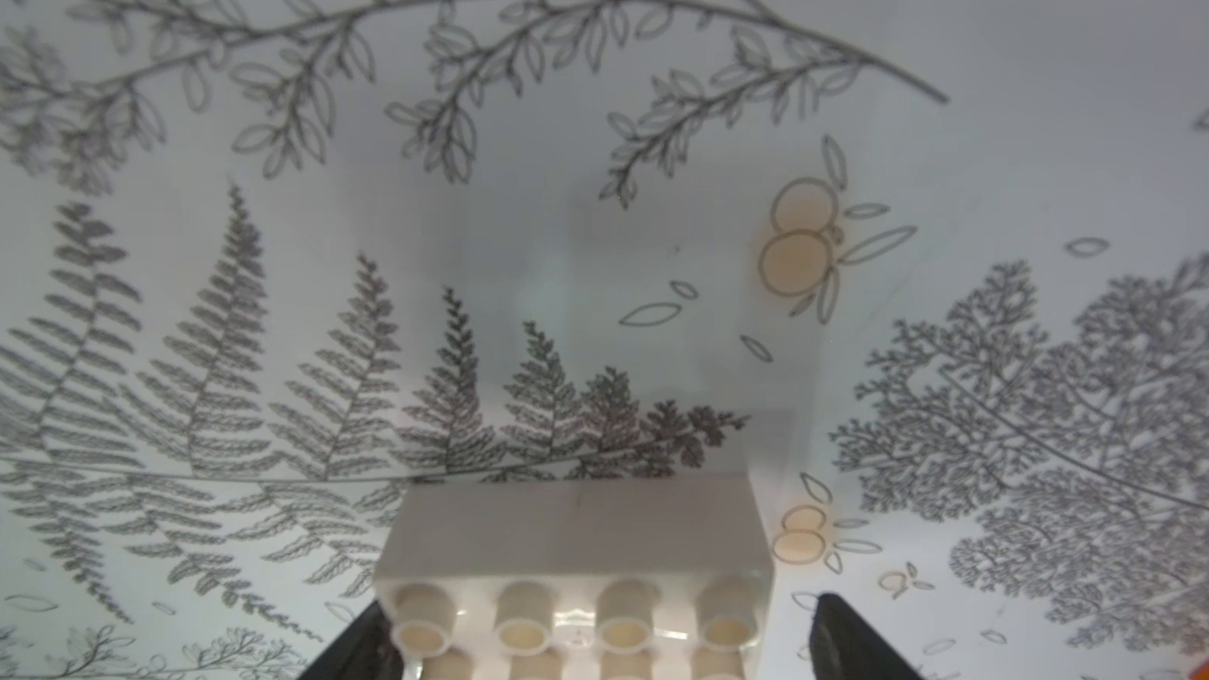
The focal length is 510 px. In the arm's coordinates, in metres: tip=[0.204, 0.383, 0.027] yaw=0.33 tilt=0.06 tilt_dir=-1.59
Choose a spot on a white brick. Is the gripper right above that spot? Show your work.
White brick: at (572, 553)
Where the gripper would land: (603, 624)
Offset right in the image ≈ -0.005 m
Offset up in the image ≈ 0.022 m
Image right, in the arm's axes = (cos(yaw), sin(yaw)) = (cos(0.33), sin(0.33)) = (0.946, 0.324)
Image up, in the arm's axes = (-sin(yaw), cos(yaw)) = (-0.324, 0.946)
Move = offset right × image right + offset up × image up = -0.005 × (0.946, 0.324) + 0.022 × (-0.324, 0.946) = (-0.012, 0.019) m
Goal = tip + move = (0.204, 0.383) + (-0.012, 0.019) = (0.192, 0.402) m
Length of the move = √((-0.012)² + 0.019²) = 0.022 m
Lined up (within 0.02 m)? 0.022 ≥ 0.02, so no
